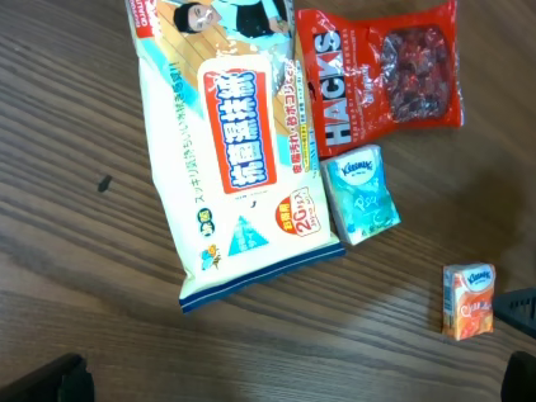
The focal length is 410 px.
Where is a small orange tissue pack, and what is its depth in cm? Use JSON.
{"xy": [469, 302], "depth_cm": 41.7}
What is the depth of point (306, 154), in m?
0.312
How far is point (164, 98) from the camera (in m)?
0.257
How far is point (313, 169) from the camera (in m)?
0.320
